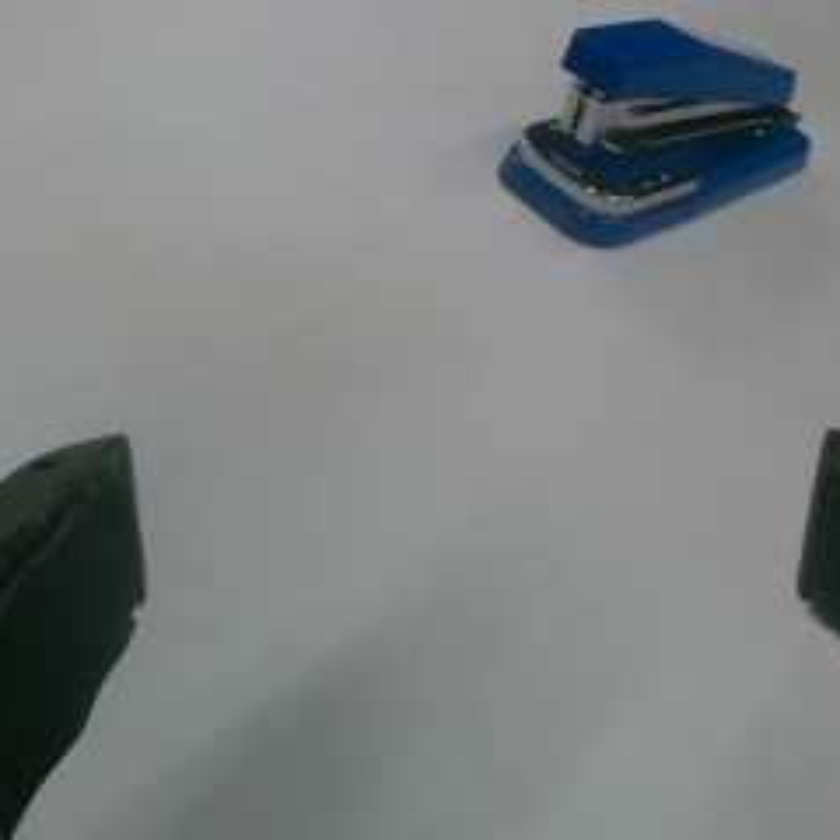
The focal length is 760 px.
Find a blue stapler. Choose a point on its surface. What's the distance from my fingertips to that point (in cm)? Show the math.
Where the fingertips would meet: at (460, 470), depth ≈ 11.4 cm
Blue stapler: at (670, 138), depth ≈ 26.0 cm
Forward = object depth − fingertip depth = 26.0 − 11.4 = 14.6 cm
Right of the fingertips ≈ 8.5 cm
Down from the fingertips ≈ -10.5 cm
Distance = √(forward² + right² + down²) = √(14.6² + 8.5² + (-10.5)²) = 19.9 cm
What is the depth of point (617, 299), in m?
0.238
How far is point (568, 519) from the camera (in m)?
0.179
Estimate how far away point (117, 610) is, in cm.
8.6
